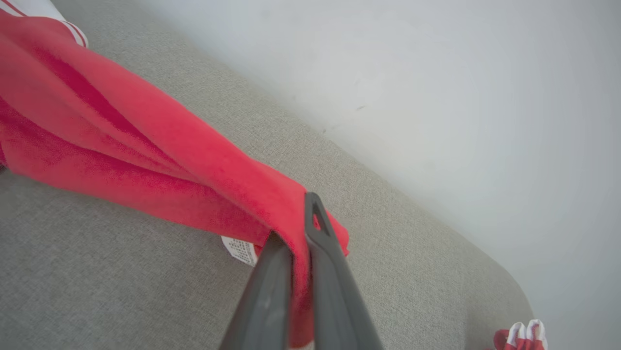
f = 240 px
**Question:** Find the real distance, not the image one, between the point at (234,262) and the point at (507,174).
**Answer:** 450 millimetres

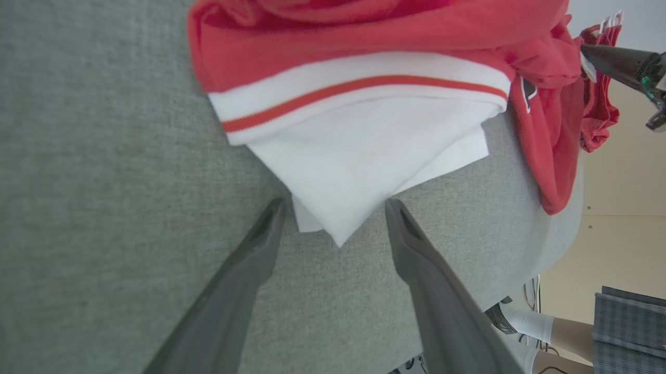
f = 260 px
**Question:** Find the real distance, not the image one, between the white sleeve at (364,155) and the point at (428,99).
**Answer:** 36 millimetres

